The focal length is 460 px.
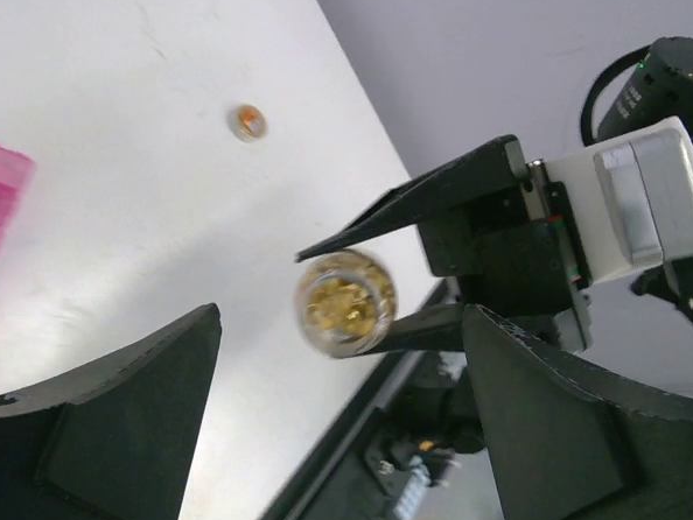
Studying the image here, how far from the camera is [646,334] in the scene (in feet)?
2.259

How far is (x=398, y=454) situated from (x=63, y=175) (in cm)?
44.7

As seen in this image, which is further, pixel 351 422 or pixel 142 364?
pixel 351 422

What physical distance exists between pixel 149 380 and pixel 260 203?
1.326 feet

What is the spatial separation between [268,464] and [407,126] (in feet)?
1.729

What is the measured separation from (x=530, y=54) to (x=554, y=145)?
0.410 feet

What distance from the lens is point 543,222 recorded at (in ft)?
0.660

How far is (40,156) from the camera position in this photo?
351 mm

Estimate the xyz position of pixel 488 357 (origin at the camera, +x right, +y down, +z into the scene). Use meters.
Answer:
(0.038, 0.026, 0.123)

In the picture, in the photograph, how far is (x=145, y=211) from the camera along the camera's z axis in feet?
1.311

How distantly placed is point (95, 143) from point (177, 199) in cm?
8.1

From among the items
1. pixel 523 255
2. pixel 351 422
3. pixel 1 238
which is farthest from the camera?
pixel 351 422

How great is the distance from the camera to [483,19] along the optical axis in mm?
594

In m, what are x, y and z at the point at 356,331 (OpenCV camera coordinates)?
(0.005, 0.035, 0.223)

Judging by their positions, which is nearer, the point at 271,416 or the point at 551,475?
the point at 551,475

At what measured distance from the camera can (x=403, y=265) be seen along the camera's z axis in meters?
0.640

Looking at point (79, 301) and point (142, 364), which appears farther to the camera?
point (79, 301)

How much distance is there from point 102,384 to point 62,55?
40.5 centimetres

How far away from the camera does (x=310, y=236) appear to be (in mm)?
530

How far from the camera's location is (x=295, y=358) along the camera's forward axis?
476 mm

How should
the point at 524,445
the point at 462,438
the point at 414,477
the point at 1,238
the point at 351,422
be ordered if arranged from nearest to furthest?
1. the point at 524,445
2. the point at 1,238
3. the point at 462,438
4. the point at 351,422
5. the point at 414,477

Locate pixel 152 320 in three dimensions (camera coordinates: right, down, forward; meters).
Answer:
(-0.163, 0.050, 0.383)

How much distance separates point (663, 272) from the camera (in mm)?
245
